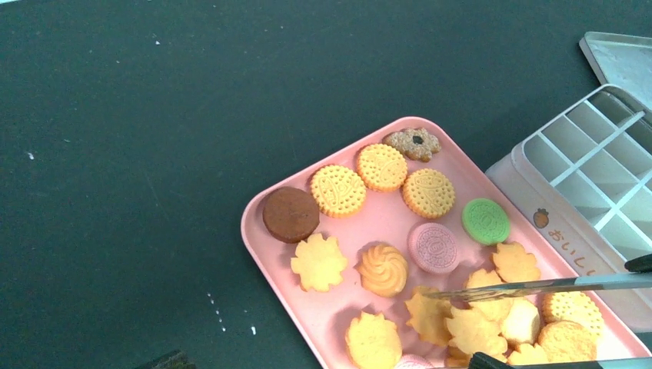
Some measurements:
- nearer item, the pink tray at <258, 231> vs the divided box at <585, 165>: The pink tray.
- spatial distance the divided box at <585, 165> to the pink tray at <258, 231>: 30.9 cm.
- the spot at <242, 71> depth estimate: 34.2 cm.
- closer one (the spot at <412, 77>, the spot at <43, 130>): The spot at <43, 130>.
